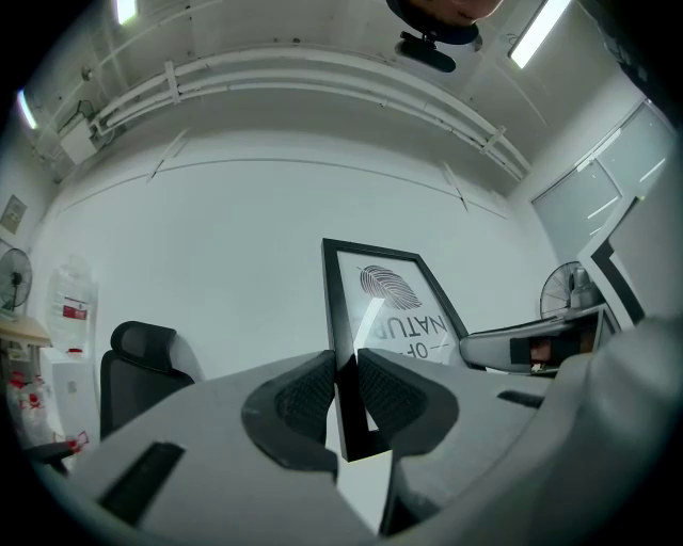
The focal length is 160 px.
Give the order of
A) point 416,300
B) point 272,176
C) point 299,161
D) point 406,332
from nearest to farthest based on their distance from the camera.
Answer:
point 406,332 < point 416,300 < point 272,176 < point 299,161

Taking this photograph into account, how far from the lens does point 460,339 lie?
0.474 ft

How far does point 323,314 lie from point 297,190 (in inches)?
26.18

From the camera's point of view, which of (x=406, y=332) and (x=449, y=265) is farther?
(x=449, y=265)

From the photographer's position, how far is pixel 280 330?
57.7 cm

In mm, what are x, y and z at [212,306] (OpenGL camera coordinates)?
(-518, -143, -546)

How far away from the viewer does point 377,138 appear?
122.9 centimetres

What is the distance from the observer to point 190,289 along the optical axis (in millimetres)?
542

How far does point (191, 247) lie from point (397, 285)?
88.5 centimetres

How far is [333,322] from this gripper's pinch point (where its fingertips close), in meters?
0.03

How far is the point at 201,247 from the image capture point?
60.8 cm

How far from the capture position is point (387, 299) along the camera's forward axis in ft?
0.52

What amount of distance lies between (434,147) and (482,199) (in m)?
0.84

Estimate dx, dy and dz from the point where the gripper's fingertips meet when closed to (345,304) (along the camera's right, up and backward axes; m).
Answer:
(-0.004, 0.024, -0.030)

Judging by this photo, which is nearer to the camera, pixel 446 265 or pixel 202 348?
pixel 202 348

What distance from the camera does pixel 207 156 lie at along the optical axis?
799 mm

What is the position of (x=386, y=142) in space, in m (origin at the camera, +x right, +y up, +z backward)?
(0.425, 1.200, -1.231)

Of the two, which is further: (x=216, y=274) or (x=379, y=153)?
(x=379, y=153)

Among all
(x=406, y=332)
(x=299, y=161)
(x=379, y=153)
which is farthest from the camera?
(x=379, y=153)

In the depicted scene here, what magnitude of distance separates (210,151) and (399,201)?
1.39m

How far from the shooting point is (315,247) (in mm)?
719

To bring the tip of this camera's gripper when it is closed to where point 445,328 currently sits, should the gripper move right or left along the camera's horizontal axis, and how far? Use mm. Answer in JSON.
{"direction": "right", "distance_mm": 105}

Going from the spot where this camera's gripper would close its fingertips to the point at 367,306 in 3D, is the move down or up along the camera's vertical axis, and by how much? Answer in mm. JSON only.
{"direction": "up", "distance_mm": 20}

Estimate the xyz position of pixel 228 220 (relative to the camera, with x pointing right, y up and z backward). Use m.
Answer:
(-0.550, 0.252, -0.680)

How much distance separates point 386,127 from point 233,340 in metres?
2.25

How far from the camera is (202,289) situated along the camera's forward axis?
21.86 inches

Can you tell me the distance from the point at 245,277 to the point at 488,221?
6.242 feet
